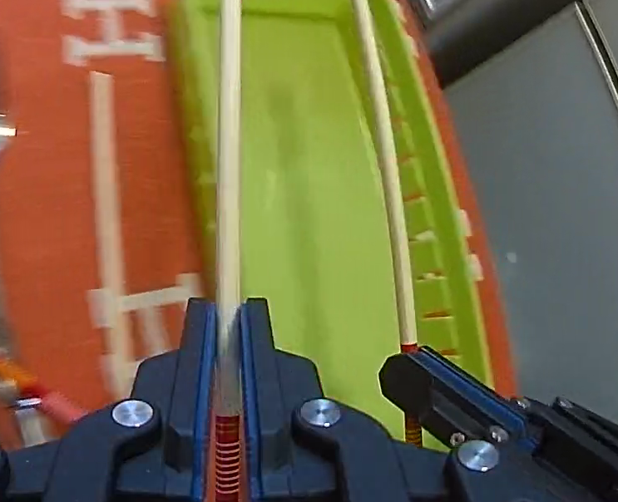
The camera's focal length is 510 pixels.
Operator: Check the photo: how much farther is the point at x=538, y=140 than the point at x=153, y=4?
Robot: about 0.399 m
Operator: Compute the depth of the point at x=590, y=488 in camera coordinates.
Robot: about 0.133 m
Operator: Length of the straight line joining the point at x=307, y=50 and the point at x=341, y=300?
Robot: about 0.141 m
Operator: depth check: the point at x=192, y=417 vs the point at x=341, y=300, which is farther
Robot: the point at x=341, y=300
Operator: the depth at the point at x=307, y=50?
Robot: about 0.276 m
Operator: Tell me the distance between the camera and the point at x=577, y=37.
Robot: about 0.541 m
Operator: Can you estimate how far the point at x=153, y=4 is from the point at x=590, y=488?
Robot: about 0.286 m
